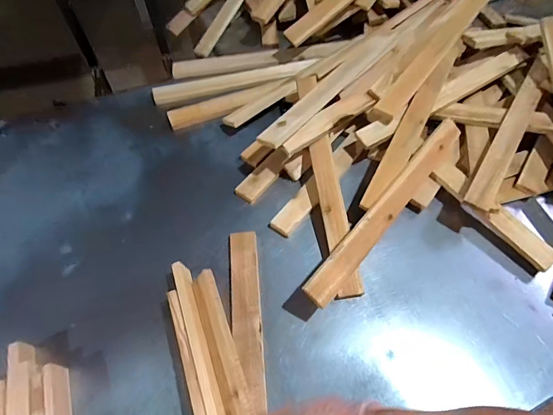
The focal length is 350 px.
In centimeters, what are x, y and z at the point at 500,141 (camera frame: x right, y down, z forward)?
(48.0, -14.0, 72.2)

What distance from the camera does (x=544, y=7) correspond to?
49.58 inches

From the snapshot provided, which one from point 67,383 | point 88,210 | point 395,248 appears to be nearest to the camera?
point 67,383

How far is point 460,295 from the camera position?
2.109ft

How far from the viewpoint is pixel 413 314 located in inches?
24.63

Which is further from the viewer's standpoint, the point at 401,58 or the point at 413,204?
the point at 401,58

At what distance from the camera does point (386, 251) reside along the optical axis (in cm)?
69.0

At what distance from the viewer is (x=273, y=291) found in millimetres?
661

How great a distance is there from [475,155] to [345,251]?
0.415m

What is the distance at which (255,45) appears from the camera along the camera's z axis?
1.107 metres

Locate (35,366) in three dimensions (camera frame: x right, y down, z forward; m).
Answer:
(-0.364, 0.242, 0.572)

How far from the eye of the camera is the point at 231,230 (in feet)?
2.444

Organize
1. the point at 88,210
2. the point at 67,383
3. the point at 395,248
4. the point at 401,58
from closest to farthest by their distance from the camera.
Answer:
1. the point at 67,383
2. the point at 395,248
3. the point at 88,210
4. the point at 401,58

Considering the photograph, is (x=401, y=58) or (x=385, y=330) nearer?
(x=385, y=330)

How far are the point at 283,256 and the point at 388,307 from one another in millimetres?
219

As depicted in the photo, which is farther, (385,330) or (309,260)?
(309,260)

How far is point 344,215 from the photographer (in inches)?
27.09

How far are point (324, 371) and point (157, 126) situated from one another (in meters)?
0.679

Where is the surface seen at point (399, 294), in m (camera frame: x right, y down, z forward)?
(0.231, 0.162, 0.647)

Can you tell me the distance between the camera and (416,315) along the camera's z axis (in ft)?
2.049

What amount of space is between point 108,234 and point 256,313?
1.142ft

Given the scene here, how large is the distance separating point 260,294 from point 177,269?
0.499ft

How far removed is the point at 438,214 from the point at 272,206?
0.360 metres
